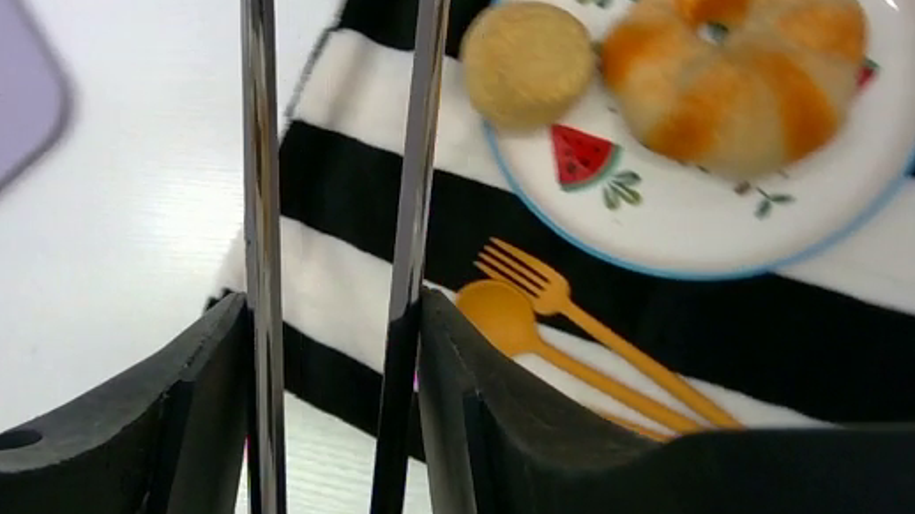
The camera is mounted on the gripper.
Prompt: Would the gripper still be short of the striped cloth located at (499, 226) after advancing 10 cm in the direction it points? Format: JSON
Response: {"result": true}

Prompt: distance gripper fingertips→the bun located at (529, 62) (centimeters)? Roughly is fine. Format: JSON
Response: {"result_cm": 23}

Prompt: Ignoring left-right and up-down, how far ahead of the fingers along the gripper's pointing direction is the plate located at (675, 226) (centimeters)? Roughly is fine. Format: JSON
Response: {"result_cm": 13}

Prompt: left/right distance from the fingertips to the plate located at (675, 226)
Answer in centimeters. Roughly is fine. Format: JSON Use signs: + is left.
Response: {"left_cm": -16}

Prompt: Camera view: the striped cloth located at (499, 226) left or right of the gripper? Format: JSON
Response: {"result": "right"}

